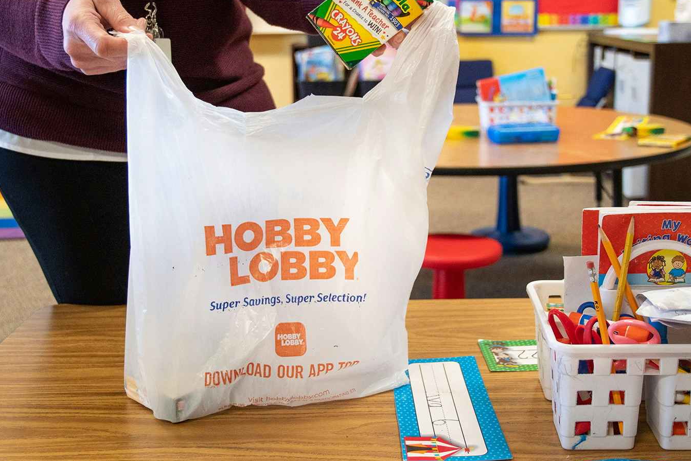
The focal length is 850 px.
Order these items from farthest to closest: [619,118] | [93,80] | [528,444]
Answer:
[619,118] > [93,80] > [528,444]

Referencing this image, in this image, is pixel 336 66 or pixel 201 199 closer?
pixel 201 199

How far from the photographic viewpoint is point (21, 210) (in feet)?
3.55

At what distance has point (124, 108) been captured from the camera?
43.4 inches

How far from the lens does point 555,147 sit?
2.34 metres

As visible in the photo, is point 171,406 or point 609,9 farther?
point 609,9

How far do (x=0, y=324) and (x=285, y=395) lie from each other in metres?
2.30

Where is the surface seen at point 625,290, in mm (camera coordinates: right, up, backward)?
(250, -54, -746)

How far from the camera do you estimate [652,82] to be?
392 cm

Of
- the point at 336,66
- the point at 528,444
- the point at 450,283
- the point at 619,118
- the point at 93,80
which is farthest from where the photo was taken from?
the point at 336,66

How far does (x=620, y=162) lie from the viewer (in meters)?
2.13

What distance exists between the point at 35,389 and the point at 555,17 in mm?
4852

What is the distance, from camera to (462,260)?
2103 mm

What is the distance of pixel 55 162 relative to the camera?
1.07 meters

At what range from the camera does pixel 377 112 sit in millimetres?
832

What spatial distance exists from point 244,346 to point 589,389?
322 mm

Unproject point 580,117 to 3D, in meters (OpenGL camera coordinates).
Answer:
(0.81, 0.39, -2.89)

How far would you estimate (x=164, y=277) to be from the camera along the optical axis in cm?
79

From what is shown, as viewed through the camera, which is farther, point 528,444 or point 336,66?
point 336,66

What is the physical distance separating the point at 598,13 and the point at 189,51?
14.9 ft

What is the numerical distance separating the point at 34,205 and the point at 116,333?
196 millimetres

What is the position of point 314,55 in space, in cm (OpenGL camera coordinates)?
(-17, 98, -475)

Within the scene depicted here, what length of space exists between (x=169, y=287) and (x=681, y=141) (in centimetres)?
192
